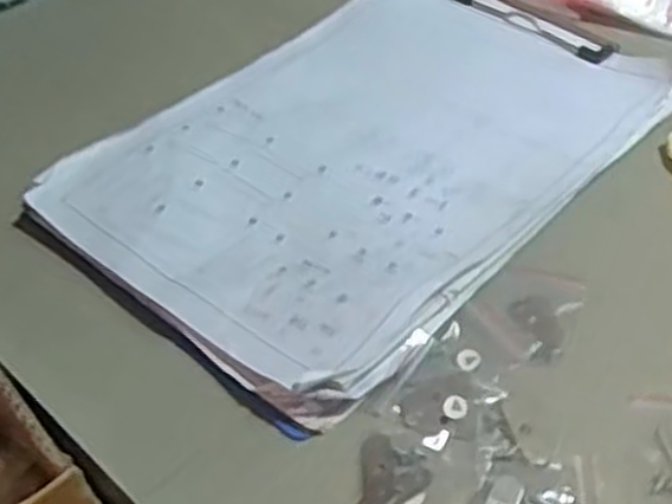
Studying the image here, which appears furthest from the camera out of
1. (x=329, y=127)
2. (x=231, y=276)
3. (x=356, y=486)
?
(x=329, y=127)

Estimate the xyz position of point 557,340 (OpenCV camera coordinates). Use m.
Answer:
(0.100, 0.040, 0.419)

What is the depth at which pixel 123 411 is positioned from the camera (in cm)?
41.7

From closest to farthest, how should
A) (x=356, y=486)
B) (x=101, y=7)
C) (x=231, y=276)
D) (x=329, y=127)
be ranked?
(x=356, y=486)
(x=231, y=276)
(x=329, y=127)
(x=101, y=7)

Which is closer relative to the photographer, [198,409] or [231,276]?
[198,409]

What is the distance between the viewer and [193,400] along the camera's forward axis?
410 millimetres

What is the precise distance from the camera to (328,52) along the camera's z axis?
1.835ft

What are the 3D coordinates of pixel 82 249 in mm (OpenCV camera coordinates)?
(-121, -1, 476)

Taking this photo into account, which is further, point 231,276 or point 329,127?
point 329,127

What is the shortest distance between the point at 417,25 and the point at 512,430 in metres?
0.283

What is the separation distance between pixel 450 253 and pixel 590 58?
0.179 metres

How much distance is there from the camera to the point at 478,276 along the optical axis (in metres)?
0.434

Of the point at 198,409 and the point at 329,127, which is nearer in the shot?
the point at 198,409

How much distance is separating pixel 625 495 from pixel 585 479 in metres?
0.017

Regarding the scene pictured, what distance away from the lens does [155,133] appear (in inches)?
20.48

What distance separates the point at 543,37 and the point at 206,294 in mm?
256

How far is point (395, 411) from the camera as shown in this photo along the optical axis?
404mm

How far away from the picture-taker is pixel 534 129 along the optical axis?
501 mm

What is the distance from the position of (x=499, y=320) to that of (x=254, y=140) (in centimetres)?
17.1

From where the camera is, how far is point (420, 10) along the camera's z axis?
1.915 ft

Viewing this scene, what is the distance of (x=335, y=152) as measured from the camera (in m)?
0.505

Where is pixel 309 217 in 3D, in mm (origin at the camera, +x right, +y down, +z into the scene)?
(-12, -17, 471)

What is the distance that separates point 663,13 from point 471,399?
0.300 m
